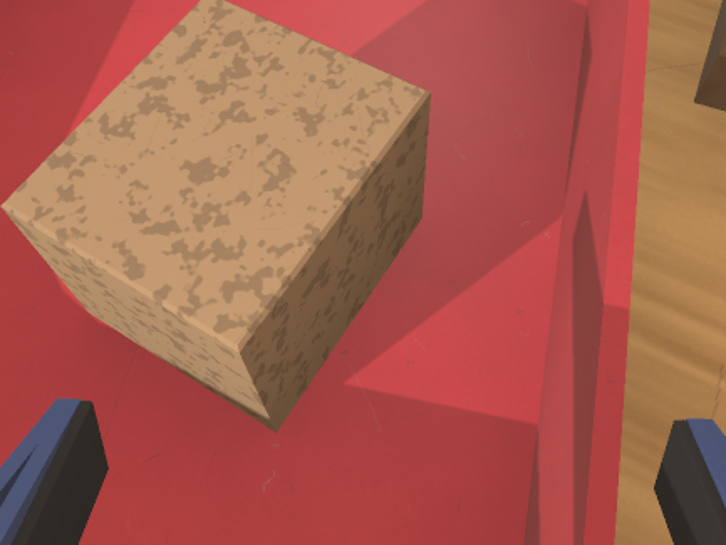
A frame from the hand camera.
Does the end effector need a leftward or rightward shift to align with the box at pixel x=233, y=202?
left

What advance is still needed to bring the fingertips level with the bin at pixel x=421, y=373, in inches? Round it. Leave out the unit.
3

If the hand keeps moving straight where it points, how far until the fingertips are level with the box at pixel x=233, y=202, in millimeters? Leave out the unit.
58

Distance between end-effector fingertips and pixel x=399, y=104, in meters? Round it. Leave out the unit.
0.08

